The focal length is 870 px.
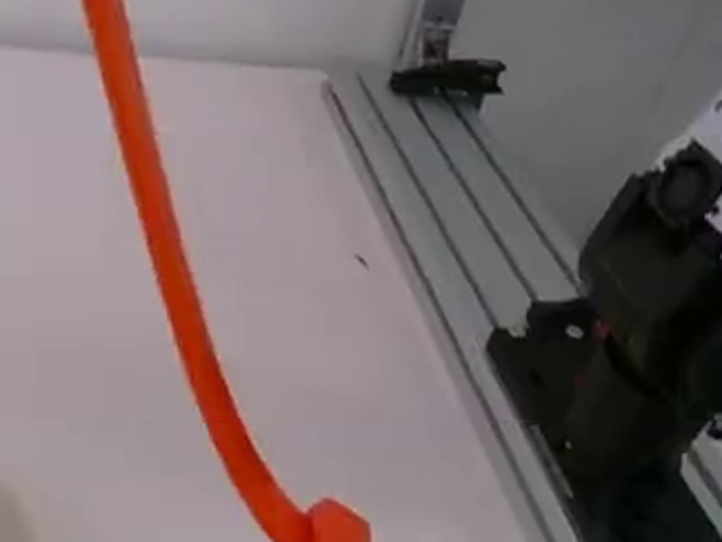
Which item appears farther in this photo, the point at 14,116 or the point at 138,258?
the point at 14,116

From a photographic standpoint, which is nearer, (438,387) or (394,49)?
(438,387)

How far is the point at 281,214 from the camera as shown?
2.248 ft

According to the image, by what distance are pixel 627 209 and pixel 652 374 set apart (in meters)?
0.07

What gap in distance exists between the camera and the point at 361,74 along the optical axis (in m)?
0.87

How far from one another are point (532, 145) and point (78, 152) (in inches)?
20.76

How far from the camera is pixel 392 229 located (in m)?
0.69

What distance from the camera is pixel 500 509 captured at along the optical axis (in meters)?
0.49

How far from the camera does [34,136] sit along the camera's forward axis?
0.70m

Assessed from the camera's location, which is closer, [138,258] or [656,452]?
[656,452]

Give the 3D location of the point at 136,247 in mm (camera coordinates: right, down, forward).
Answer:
(-159, -17, 607)

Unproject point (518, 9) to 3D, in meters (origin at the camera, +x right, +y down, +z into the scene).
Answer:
(0.153, -0.255, 0.905)

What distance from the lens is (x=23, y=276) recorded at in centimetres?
55.4

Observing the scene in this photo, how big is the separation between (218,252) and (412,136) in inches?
9.22

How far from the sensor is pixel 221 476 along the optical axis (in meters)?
0.46

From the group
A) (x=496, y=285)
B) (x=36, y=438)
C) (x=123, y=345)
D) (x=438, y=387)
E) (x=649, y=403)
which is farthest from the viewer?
(x=496, y=285)

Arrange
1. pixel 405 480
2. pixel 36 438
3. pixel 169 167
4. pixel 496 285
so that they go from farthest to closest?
pixel 169 167 → pixel 496 285 → pixel 405 480 → pixel 36 438

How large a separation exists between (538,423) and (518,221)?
9.38 inches

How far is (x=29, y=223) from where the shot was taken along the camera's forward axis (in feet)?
1.98

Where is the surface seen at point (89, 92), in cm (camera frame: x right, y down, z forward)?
(-24.5, -16.1, 77.8)

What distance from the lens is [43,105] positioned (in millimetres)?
741

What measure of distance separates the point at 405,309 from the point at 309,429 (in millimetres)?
145

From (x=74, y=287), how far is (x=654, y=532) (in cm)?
37.5
